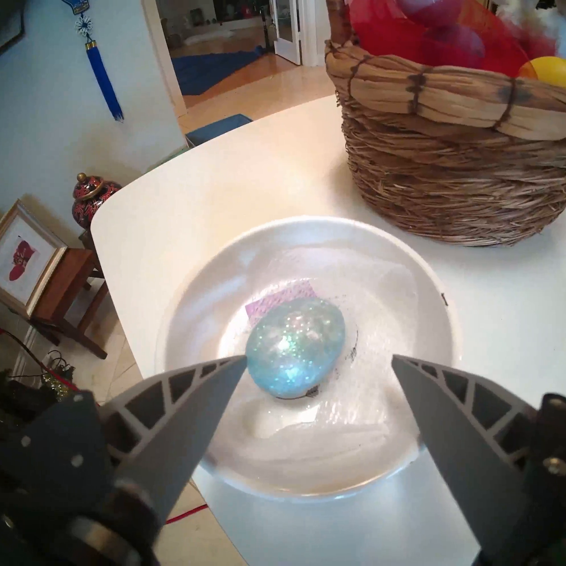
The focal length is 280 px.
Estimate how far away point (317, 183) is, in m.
0.268
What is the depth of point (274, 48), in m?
3.286
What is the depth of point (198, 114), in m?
2.228
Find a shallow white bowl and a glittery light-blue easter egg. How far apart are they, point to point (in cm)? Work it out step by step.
Shallow white bowl: pixel (323, 447), depth ≈ 12.5 cm
Glittery light-blue easter egg: pixel (295, 345), depth ≈ 11.9 cm
Offset in the image plane ≈ 5.1 cm
Depth offset = 12.5 - 11.9 = 0.6 cm
Distance = √(offset in the image plane² + depth offset²) = √(5.1² + 0.6²) = 5.1 cm
